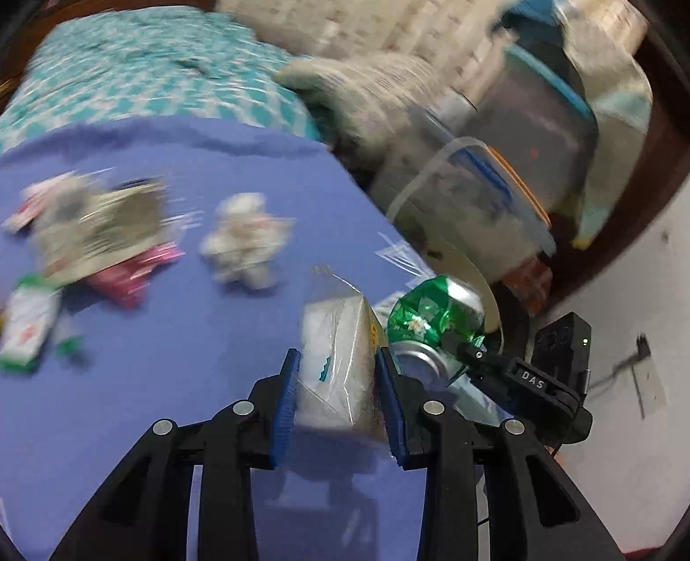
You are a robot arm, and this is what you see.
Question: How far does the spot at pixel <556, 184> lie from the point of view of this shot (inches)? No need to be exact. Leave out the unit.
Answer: 18

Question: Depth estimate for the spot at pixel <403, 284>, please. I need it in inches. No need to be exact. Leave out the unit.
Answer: 14

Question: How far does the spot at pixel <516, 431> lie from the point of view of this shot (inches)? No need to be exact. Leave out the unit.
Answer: 2

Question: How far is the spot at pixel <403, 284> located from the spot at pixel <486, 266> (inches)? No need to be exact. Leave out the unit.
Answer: 14

